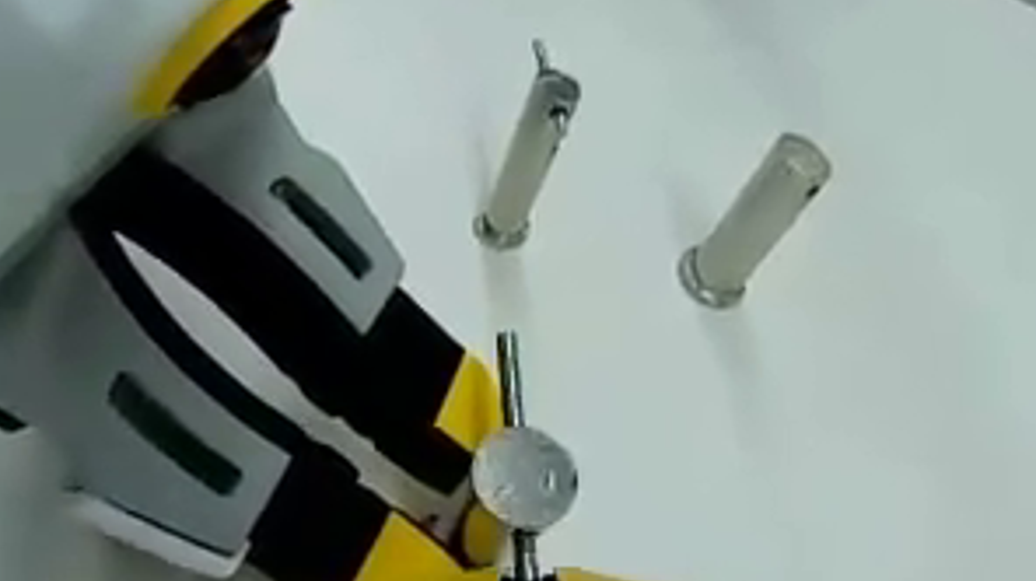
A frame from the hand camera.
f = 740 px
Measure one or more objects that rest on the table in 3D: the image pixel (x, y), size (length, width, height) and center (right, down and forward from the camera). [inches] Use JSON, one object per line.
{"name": "silver metal cylinder", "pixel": [554, 96], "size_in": [0.7, 0.4, 2.5], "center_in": [0.0, -1.5, 8.6]}

